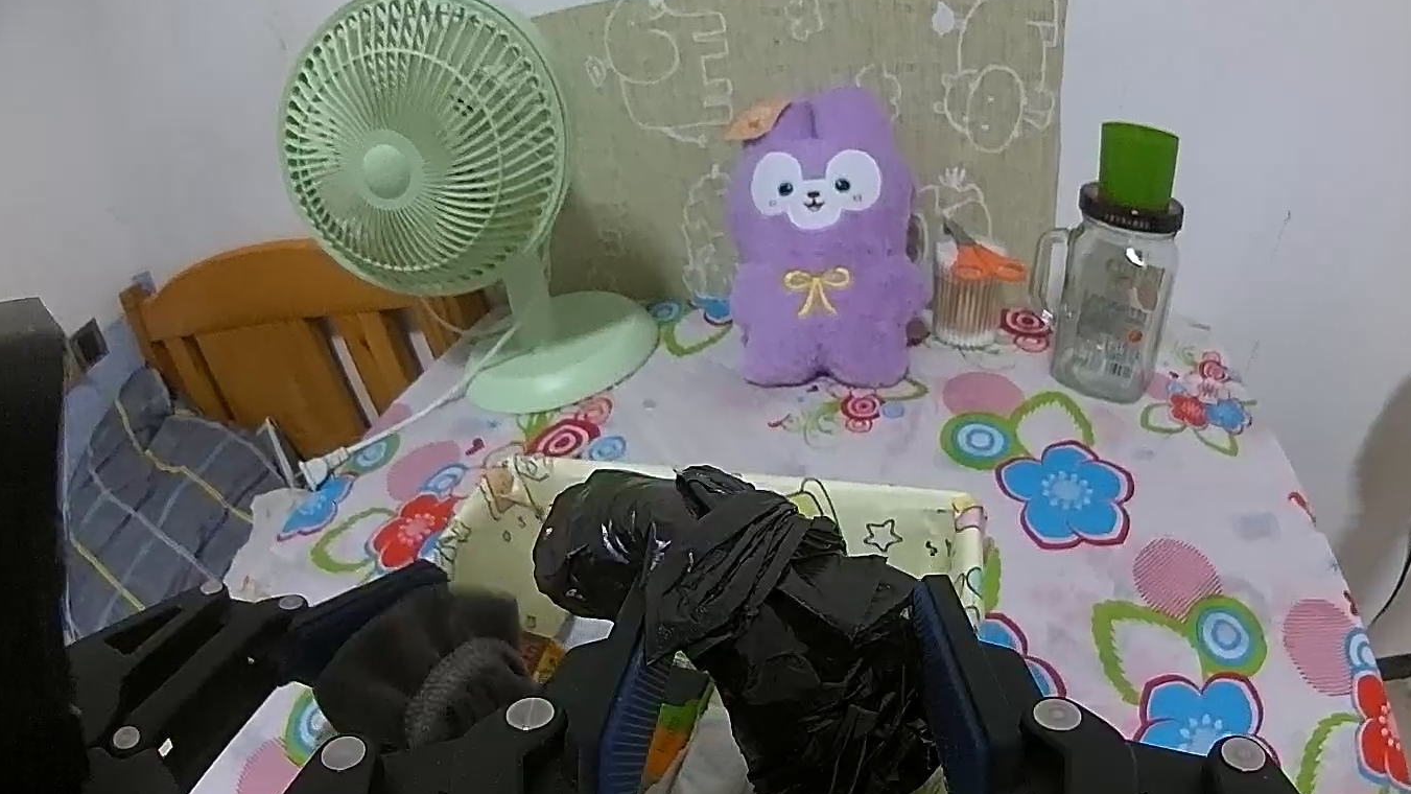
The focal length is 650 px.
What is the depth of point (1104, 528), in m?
0.323
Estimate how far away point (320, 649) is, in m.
0.114
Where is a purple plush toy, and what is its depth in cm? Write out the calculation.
Location: (829, 289)
Edge pixels: (735, 240), (906, 235)
Size in the image = sqrt((906 - 735)^2 + (240 - 235)^2) = 171 px
Physical size ≈ 12.0 cm
Distance from the camera = focal length * physical size / size in the image = 650 * 12.0 / 171 = 45.6 cm
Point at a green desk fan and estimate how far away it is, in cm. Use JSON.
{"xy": [423, 111], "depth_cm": 28.7}
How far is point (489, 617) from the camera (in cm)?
14.5
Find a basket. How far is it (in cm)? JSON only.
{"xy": [922, 531], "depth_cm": 22.8}
